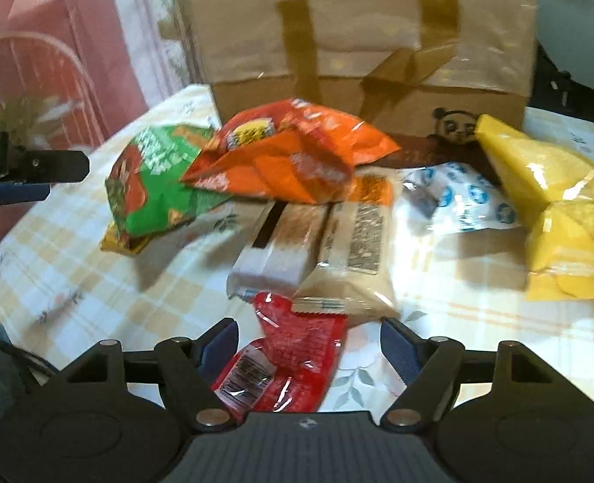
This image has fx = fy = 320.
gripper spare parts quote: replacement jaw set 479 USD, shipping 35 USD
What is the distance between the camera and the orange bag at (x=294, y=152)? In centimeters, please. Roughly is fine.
Roughly 18 cm
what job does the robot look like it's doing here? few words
picking up a wrapped packet
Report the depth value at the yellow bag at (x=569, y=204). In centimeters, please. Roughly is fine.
Roughly 13 cm
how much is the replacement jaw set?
479 USD
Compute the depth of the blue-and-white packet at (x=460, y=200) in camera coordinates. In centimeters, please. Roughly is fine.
Roughly 19 cm
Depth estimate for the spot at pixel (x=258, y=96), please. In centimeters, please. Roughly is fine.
Roughly 28 cm
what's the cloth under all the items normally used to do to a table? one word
cover
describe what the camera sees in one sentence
A dark gripper is over a checked tablecloth with several colorful wrapped packets on it, and a taped cardboard box stands behind them.
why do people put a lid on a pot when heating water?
It traps heat so the water boils faster.
